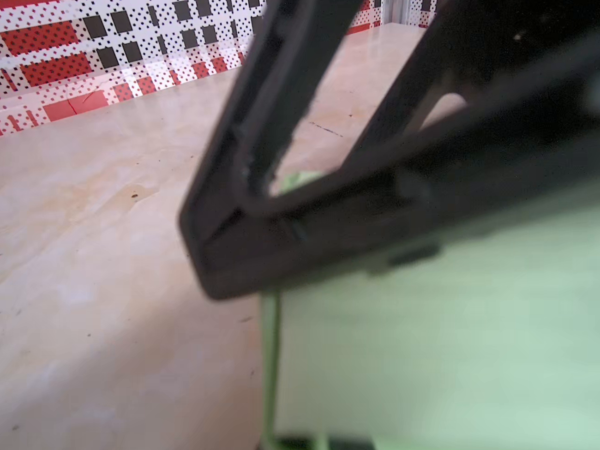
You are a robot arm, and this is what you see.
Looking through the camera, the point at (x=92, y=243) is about 20.2 centimetres away.
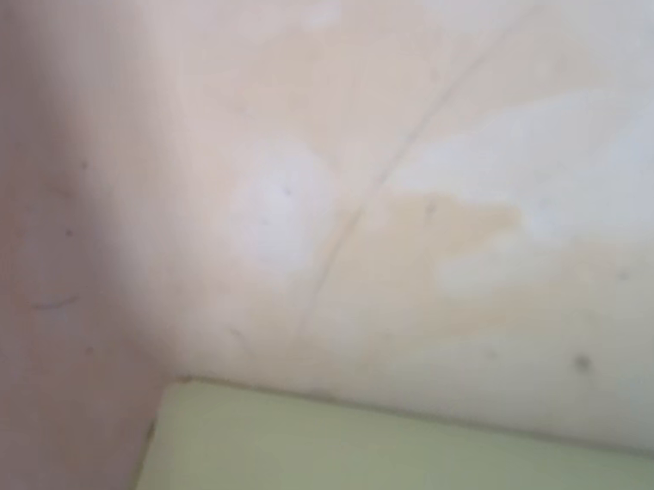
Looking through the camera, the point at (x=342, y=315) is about 8.1 centimetres away.
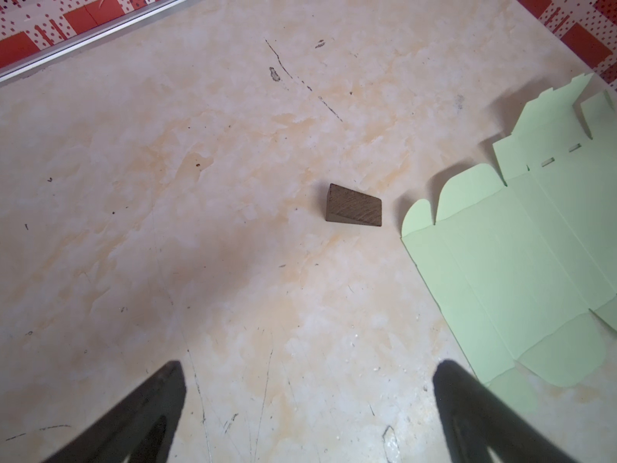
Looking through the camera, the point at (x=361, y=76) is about 32.7 centimetres away.
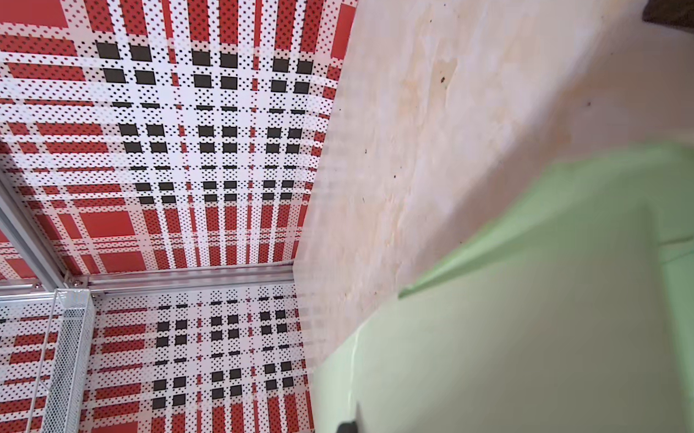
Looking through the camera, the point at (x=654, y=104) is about 13.0 centimetres away.
